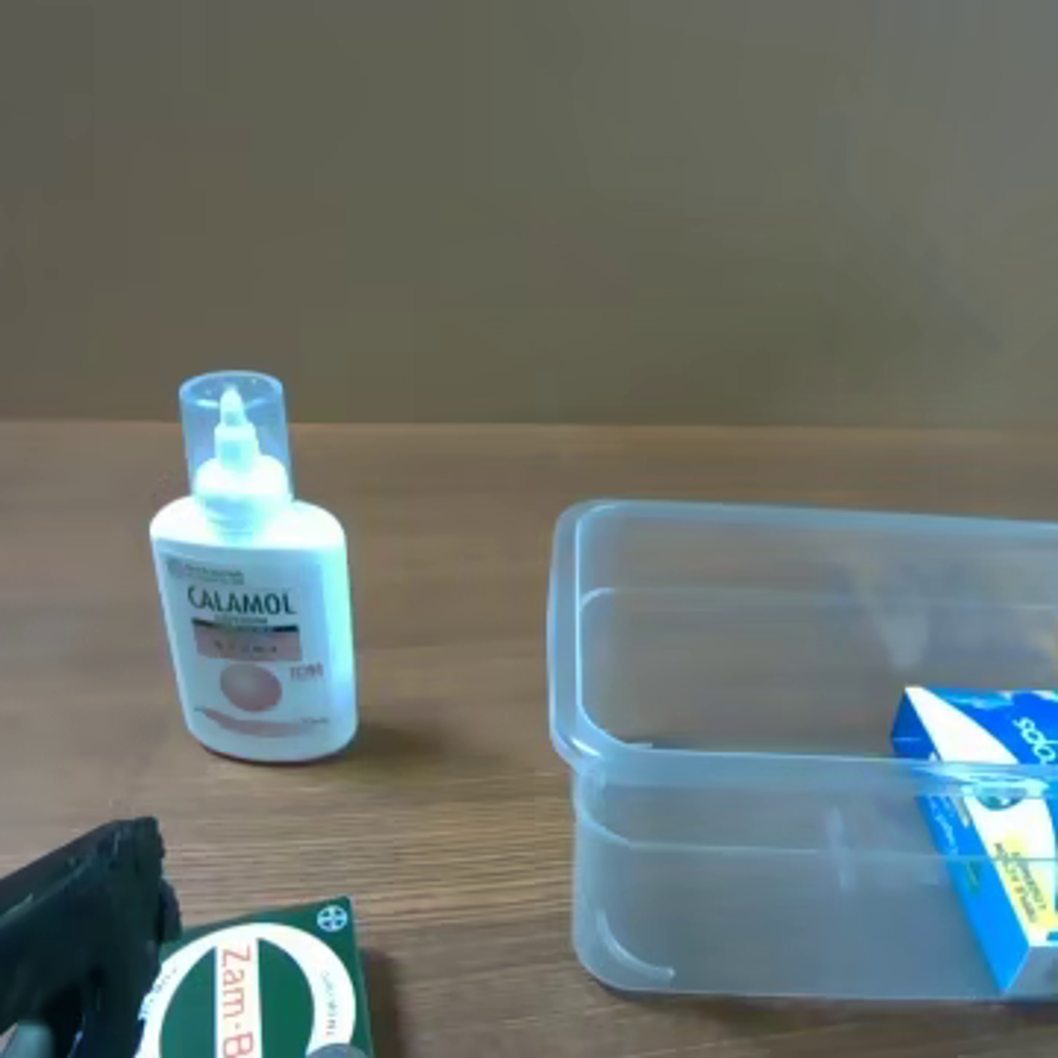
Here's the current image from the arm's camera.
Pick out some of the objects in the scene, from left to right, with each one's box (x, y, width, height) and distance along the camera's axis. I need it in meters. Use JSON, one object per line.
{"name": "green box", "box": [138, 896, 235, 162], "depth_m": 0.240}
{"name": "white lotion bottle", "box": [150, 370, 209, 391], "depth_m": 0.299}

